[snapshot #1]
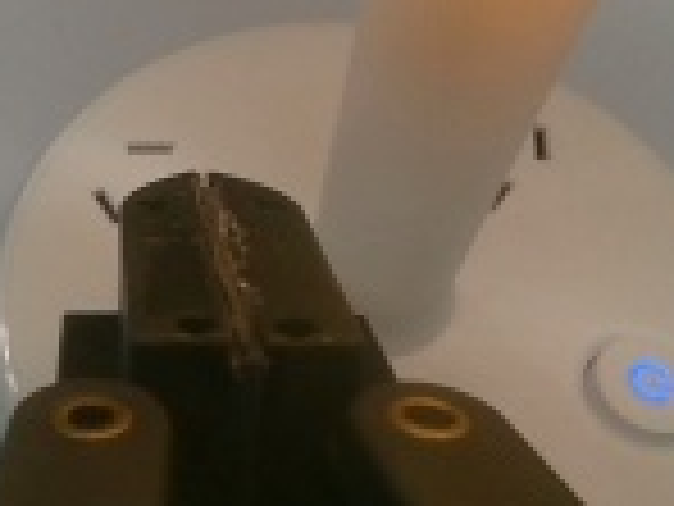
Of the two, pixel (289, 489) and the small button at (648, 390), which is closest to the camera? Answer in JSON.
{"result": "pixel (289, 489)"}
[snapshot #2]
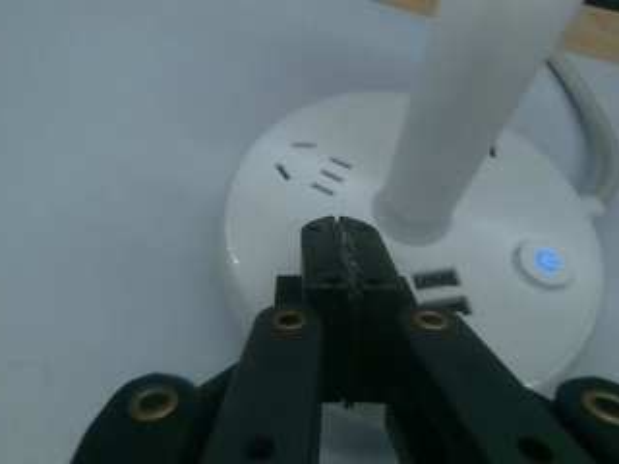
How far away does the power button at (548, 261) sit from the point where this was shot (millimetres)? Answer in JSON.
{"result_mm": 125}
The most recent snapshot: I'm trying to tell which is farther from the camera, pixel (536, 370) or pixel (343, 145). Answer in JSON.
{"result": "pixel (343, 145)"}
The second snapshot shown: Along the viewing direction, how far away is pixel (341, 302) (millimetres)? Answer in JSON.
{"result_mm": 78}
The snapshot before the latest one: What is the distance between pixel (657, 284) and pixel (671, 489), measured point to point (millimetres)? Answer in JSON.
{"result_mm": 33}
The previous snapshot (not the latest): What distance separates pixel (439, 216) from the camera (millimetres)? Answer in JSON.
{"result_mm": 128}
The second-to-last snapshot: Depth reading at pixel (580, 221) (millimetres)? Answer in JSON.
{"result_mm": 172}
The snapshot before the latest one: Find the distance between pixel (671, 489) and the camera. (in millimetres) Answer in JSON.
{"result_mm": 149}
